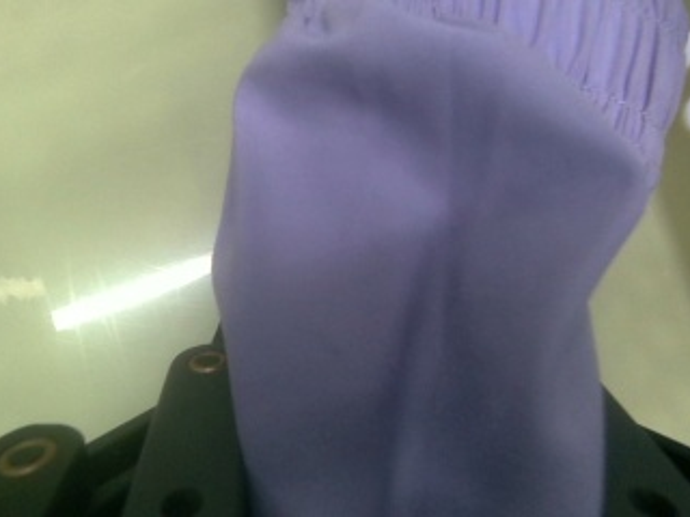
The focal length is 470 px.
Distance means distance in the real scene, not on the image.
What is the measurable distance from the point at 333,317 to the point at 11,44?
118mm

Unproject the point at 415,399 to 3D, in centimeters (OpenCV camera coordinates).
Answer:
(0.9, 1.9, 6.4)

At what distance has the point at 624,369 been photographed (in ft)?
0.41

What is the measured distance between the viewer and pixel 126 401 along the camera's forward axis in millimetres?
113

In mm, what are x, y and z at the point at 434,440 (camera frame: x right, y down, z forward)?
(12, 24, 63)

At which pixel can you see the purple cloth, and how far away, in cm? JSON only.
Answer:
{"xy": [432, 268], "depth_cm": 6.7}

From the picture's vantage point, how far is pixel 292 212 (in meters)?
0.07

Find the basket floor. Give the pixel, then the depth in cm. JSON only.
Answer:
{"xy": [11, 216], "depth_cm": 11.3}

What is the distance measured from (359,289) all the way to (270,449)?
0.03 meters

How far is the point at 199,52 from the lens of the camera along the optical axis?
0.396 feet

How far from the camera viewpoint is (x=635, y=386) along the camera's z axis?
4.89 inches

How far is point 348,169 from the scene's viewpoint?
0.07 m

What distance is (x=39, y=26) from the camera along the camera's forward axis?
116 mm

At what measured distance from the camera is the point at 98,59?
4.63 inches

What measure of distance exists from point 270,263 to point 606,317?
3.82 inches

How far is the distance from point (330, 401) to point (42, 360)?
8.9 centimetres

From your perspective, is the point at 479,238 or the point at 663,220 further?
the point at 663,220

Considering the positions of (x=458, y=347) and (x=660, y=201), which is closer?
(x=458, y=347)
